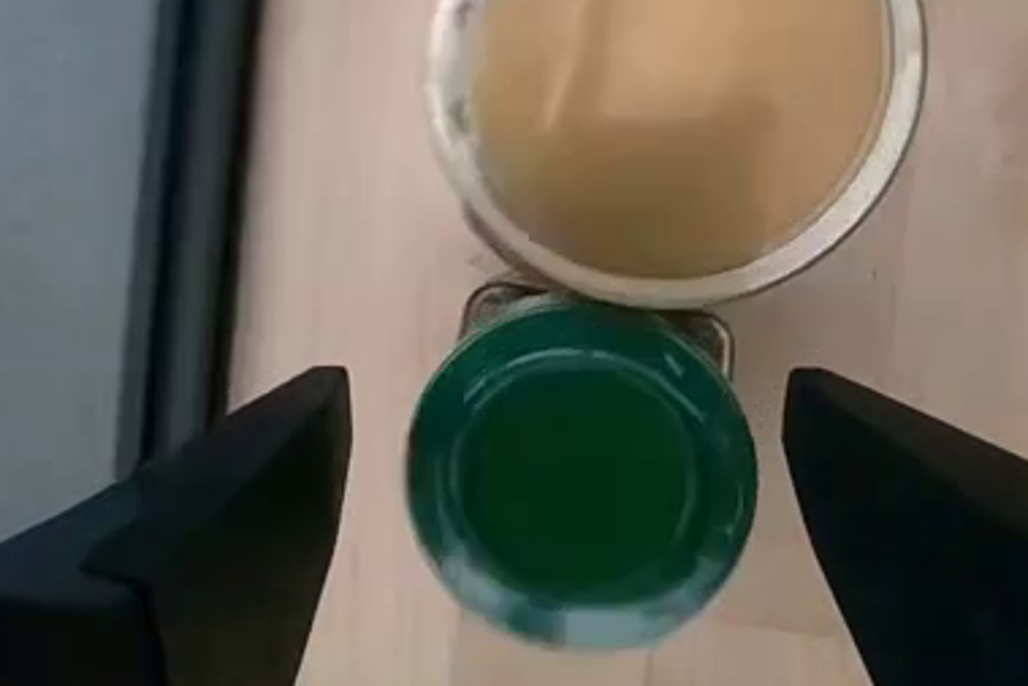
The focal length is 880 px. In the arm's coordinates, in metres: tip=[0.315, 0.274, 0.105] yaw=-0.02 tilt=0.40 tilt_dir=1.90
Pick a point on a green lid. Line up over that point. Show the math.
Green lid: at (579, 446)
Where the gripper would land: (573, 413)
Error right in the picture: about 0.000 m
Error up in the picture: about -0.004 m
Picture right, in the arm's axes = (cos(yaw), sin(yaw)) = (cos(-0.02), sin(-0.02)) = (1.000, -0.020)
Picture up, in the arm's axes = (-sin(yaw), cos(yaw)) = (0.020, 1.000)
Move = error right * picture right + error up * picture up = 0.000 * (1.000, -0.020) + (-0.004) * (0.020, 1.000) = (0.000, -0.004) m
Target = tip + move = (0.315, 0.274) + (0.000, -0.004) = (0.315, 0.270) m
Distance to move = sqrt(0.000^2 + (-0.004)^2) = 0.004 m
Lined up before the move (within 0.02 m)? 0.004 < 0.02, so yes
